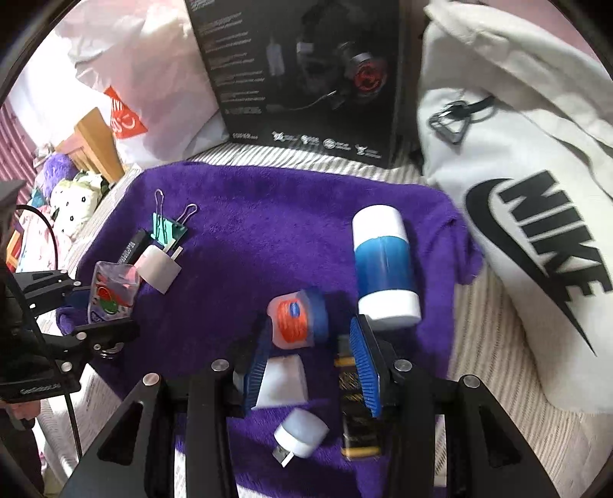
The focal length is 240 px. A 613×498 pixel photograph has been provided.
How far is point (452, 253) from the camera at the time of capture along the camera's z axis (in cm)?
12.9

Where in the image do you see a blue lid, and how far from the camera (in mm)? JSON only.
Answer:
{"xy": [317, 317], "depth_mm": 130}

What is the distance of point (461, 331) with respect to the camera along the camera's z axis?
13.7cm

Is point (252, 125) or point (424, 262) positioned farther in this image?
point (252, 125)

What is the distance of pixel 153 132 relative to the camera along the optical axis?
0.690ft

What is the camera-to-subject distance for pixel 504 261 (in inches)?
4.86

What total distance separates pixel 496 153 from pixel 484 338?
129 millimetres

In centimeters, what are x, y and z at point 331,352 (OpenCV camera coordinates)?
(1.2, 5.7, 13.8)

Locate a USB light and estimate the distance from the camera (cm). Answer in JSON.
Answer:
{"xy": [301, 435], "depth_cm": 9.6}

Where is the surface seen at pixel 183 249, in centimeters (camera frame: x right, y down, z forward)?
(-11.7, -1.0, 19.2)

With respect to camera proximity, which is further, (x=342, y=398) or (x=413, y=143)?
(x=413, y=143)

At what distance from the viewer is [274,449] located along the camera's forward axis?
0.109 metres

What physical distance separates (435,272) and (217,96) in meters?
0.290

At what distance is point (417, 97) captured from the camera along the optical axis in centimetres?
16.2

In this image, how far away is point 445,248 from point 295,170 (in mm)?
125

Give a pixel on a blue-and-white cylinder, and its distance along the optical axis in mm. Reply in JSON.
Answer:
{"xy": [385, 264], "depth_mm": 126}

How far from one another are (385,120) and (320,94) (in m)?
0.065

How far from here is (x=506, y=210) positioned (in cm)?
11.0

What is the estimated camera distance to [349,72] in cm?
14.9

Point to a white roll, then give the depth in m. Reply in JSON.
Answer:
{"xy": [284, 379], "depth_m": 0.108}

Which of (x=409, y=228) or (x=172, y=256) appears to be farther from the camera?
(x=172, y=256)
